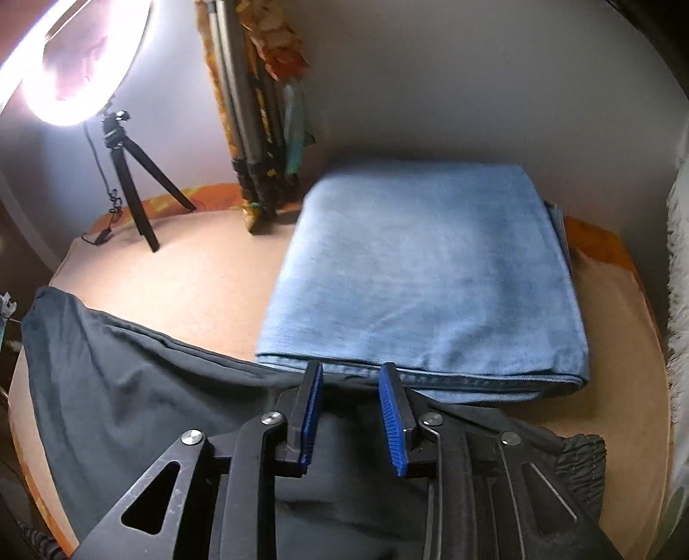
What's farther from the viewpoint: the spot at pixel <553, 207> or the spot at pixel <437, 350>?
the spot at pixel <553, 207>
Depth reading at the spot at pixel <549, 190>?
25.9 cm
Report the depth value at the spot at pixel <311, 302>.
17.3 cm
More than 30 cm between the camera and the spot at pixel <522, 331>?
no
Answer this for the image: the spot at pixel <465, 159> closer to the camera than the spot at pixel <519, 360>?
no
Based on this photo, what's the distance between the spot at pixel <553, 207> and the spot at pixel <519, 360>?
18.9 cm
